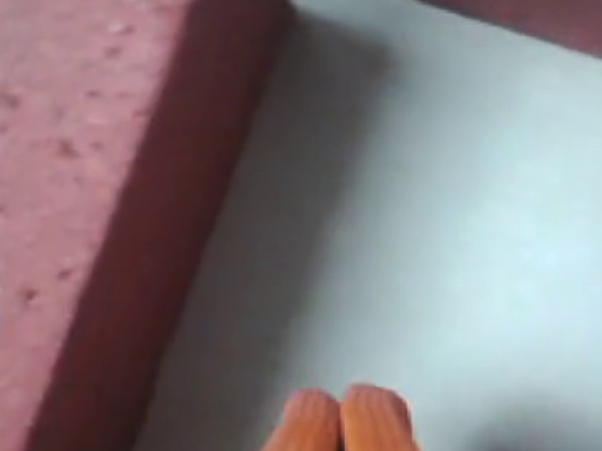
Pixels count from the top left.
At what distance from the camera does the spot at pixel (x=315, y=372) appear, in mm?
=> Around 161 millimetres.
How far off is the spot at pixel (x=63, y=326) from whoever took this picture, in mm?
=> I'd estimate 117 millimetres.
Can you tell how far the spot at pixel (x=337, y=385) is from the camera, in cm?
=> Roughly 16.0 centimetres.
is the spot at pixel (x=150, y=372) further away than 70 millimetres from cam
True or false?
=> True.
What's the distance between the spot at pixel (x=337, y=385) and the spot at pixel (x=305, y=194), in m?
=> That's roughly 0.039 metres.
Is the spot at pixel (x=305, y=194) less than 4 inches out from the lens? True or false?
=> False.
